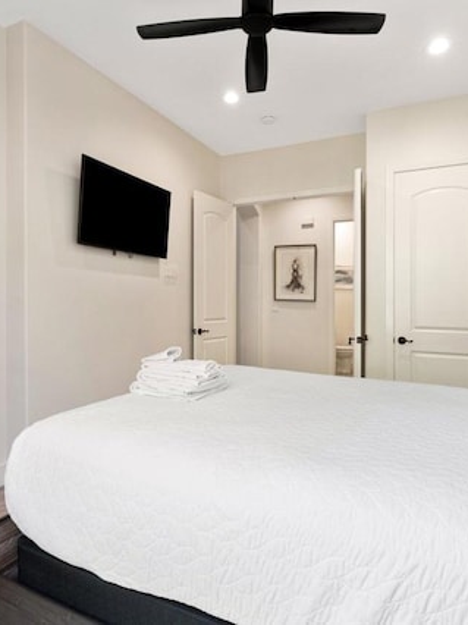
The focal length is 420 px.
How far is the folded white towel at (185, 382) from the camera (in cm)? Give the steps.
Opposite edges: (133, 382), (224, 384)
Real size ≈ 40.3 cm
Size in the image = √((224 − 133)² + (384 − 382)²) = 91 px
Depth = focal length × real size ÷ size in the image = 420 × 40.3 ÷ 91 = 186.0 cm
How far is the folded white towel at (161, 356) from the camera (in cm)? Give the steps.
Opposite edges: (142, 365), (182, 350)
Real size ≈ 20.4 cm
Size in the image = √((182 − 142)² + (365 − 350)²) = 43 px
Depth = focal length × real size ÷ size in the image = 420 × 20.4 ÷ 43 = 199.3 cm
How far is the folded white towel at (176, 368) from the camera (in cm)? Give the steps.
Opposite edges: (141, 366), (221, 369)
Real size ≈ 36.2 cm
Size in the image = √((221 − 141)² + (369 − 366)²) = 80 px
Depth = focal length × real size ÷ size in the image = 420 × 36.2 ÷ 80 = 190.1 cm
